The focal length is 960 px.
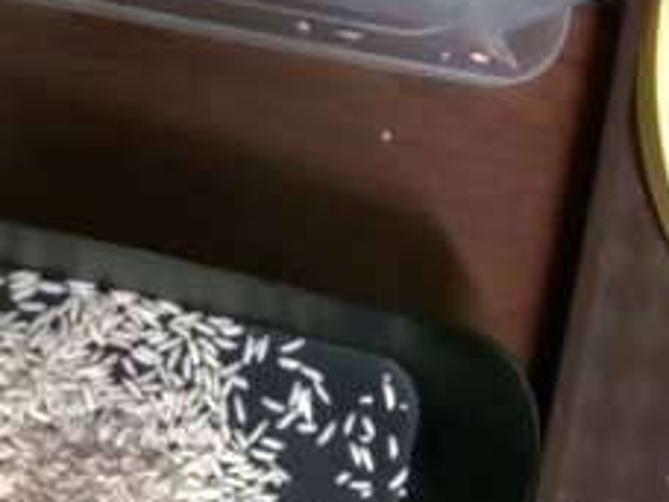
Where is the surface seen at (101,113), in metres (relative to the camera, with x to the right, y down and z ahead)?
(-0.054, -0.031, 0.219)

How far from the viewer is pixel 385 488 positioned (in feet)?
0.787

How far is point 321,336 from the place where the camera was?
0.233 metres

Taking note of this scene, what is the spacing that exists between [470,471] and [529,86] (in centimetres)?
10.0

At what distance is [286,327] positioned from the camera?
0.753ft

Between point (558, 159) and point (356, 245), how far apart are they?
0.198ft

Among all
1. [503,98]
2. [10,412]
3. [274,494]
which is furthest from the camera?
[503,98]

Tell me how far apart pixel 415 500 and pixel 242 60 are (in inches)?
4.61

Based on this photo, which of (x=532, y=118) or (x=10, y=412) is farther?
(x=532, y=118)

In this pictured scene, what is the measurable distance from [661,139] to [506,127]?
39 millimetres

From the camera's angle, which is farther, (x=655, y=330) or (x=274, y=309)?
(x=655, y=330)

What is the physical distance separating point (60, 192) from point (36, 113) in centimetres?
1.8

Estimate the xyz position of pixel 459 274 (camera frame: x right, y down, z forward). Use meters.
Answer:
(0.031, 0.007, 0.250)

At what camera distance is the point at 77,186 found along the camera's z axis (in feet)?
0.710

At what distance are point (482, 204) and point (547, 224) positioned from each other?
1.9 cm

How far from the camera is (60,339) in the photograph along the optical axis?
21.2 cm

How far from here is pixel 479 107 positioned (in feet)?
0.827

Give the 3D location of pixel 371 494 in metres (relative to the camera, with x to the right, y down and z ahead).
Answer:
(0.009, 0.062, 0.238)

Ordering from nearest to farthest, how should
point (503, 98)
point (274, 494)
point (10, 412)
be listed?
point (10, 412) < point (274, 494) < point (503, 98)

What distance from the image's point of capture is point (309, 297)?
214mm

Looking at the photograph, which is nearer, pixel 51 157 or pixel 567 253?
pixel 51 157

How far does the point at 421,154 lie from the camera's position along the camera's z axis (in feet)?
0.809

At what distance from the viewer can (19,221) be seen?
212 mm
